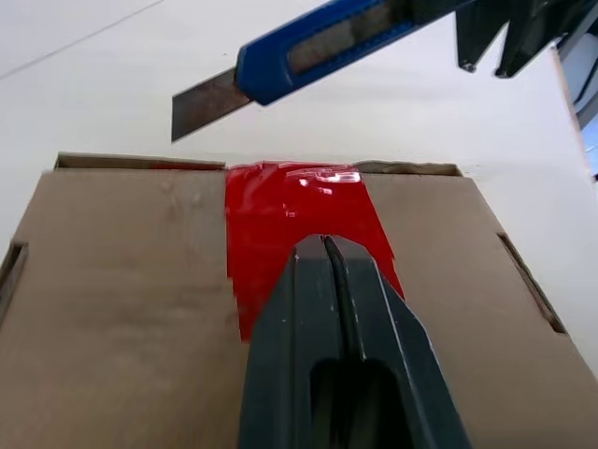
Find the depth of the red tape at (299,220). Answer in centimetres. Answer in JSON.
Answer:
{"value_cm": 10.8}
Pixel (360,210) vs pixel (92,413): is the first one farther from the camera? Answer in JSON.
Answer:
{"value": true}
From pixel (135,180), how far is the red tape at (299,220) in centimetres? Answer in JSON.
Answer:
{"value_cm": 5.1}
